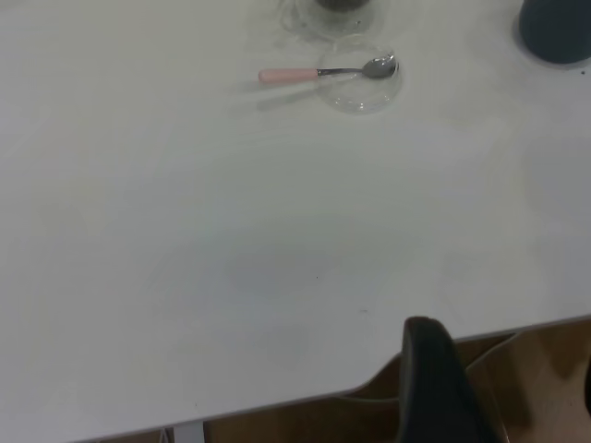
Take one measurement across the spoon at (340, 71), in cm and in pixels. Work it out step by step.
Actual size ≈ 14.0 cm
Edge pixels: (261, 81), (397, 65)
Size in the image = √((397 − 261)² + (81 − 65)²) = 137 px
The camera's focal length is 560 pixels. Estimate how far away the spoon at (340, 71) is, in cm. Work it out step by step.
Depth = focal length × actual size / size in the image = 560 × 14.0 / 137 = 57.2 cm
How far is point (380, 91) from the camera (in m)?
0.566
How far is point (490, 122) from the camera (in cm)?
55.0
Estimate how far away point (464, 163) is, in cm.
53.2
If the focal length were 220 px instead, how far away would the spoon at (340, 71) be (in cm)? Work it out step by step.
Depth = focal length × actual size / size in the image = 220 × 14.0 / 137 = 22.5 cm
